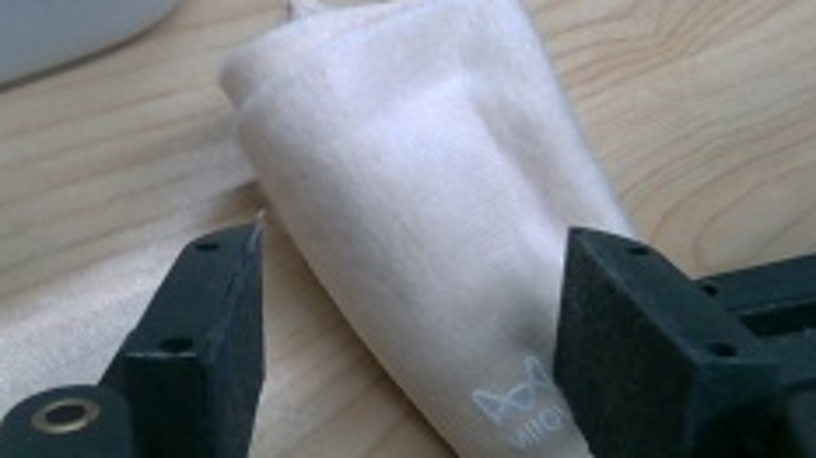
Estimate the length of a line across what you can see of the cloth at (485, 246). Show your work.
Actual size ≈ 4.3 cm
Endpoints: (348, 314), (606, 188)
Size in the image = √((606 - 348)² + (314 - 188)²) = 287 px
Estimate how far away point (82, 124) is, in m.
0.14
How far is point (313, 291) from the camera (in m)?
0.14
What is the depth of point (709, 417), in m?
0.07
